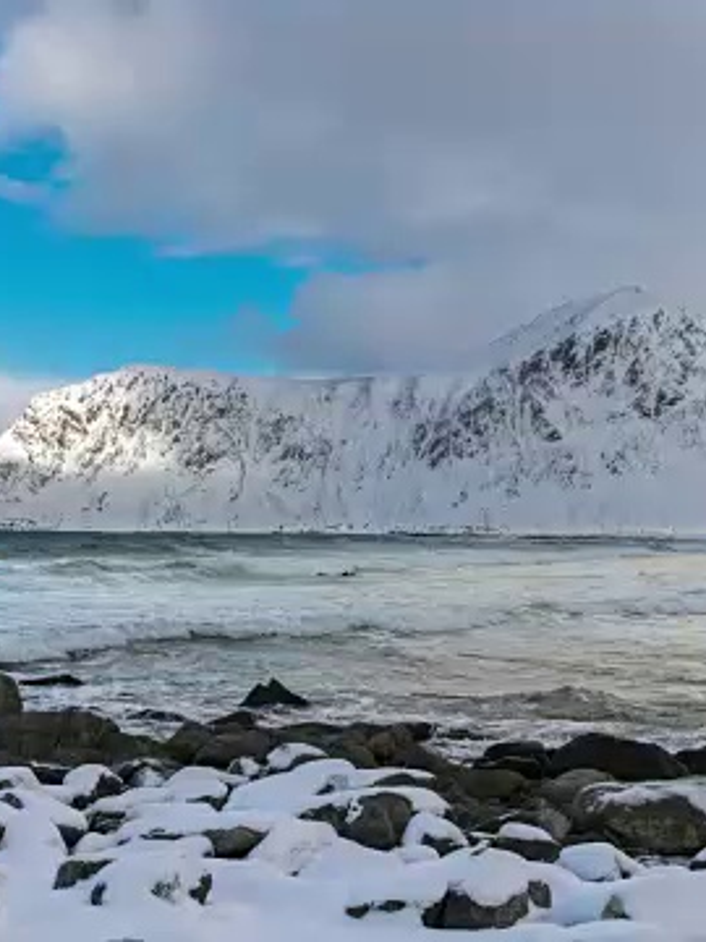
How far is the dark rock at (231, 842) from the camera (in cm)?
718.8
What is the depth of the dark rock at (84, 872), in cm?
653.9
